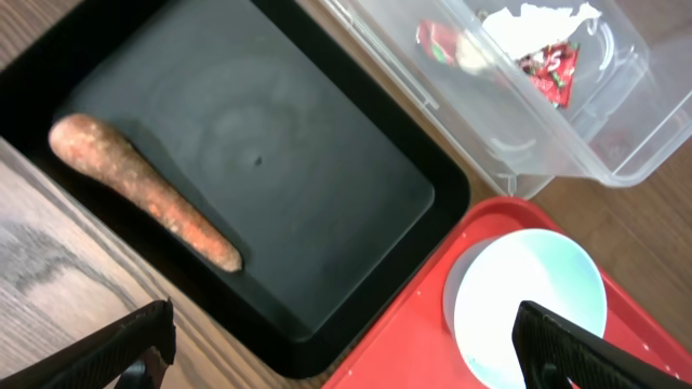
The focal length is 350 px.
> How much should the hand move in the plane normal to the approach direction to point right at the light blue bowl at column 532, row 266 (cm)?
The in-plane displacement from the gripper axis to the light blue bowl at column 532, row 266 amounts to 15.4cm to the right and 10.7cm down.
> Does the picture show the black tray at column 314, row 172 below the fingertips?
No.
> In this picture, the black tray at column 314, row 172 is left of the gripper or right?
Left for the black tray at column 314, row 172.
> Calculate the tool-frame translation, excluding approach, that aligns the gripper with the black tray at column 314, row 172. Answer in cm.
The in-plane displacement from the gripper axis to the black tray at column 314, row 172 amounts to 2.4cm to the left and 3.0cm down.
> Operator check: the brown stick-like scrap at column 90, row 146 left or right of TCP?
Left, as far as I can tell.
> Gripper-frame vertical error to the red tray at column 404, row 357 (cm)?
In the gripper frame, the vertical correction needed to align with the red tray at column 404, row 357 is 16.8cm down.
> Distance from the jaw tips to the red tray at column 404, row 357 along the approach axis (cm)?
Looks like 12.4cm.
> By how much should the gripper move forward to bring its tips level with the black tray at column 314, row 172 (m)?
0.178m forward.
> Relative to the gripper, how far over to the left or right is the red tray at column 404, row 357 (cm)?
4.8cm to the right to line up with the red tray at column 404, row 357.
